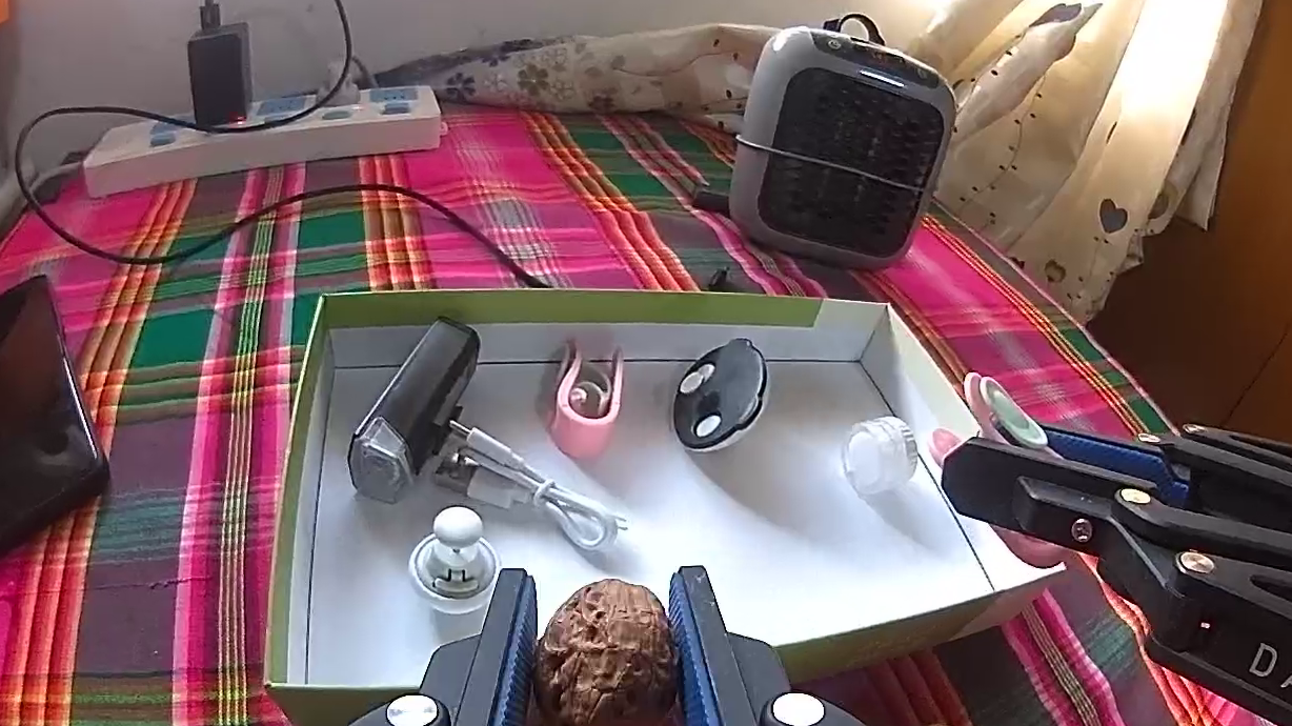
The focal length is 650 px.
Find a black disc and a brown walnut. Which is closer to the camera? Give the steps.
Black disc: at (720, 398), depth ≈ 22.7 cm
Brown walnut: at (601, 671), depth ≈ 9.7 cm
Comparison: 9.7 < 22.7
Closer to the camera: brown walnut
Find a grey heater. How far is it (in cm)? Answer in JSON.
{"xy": [841, 145], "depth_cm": 30.9}
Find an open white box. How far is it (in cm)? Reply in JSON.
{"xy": [851, 645], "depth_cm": 15.9}
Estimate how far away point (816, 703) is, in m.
0.079
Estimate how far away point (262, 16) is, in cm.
38.7
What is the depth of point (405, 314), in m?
0.227
